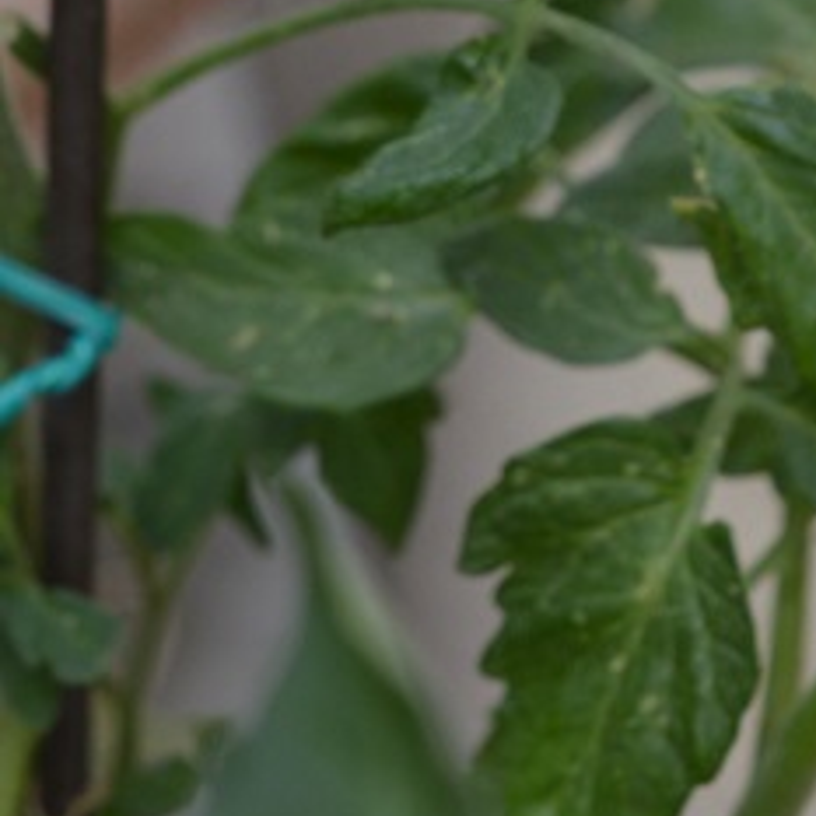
Depth reading at the black plant stake near (x=75, y=169)?
[A] 136.9 centimetres
[B] 63.6 centimetres
Answer: B
